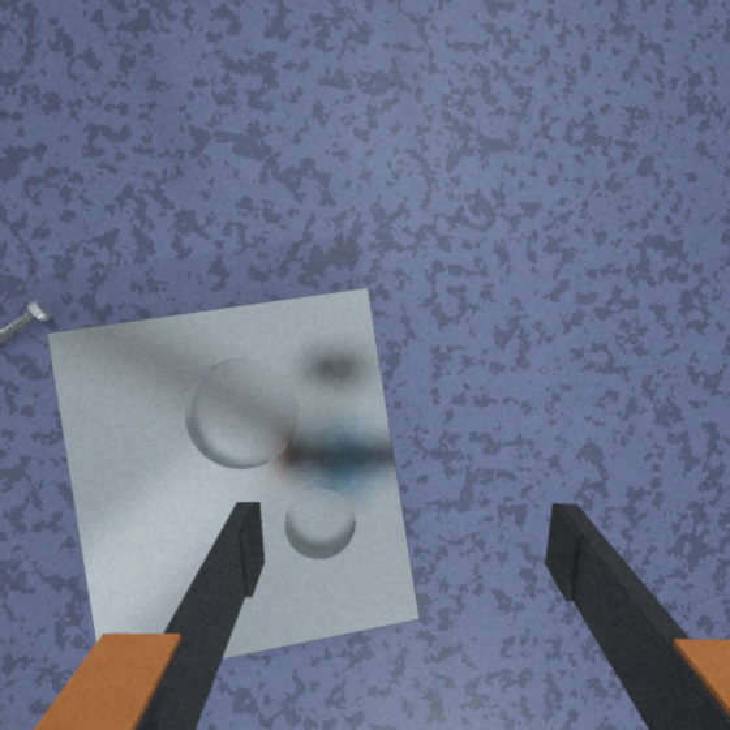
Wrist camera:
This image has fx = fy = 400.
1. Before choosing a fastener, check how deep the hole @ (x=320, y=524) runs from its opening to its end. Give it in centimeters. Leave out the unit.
1.0
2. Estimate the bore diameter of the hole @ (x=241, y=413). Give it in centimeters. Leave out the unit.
5.1
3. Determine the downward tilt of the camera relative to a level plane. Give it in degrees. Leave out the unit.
86
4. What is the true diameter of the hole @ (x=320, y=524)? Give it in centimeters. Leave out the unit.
3.3
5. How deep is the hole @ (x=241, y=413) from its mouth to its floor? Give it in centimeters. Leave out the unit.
0.8
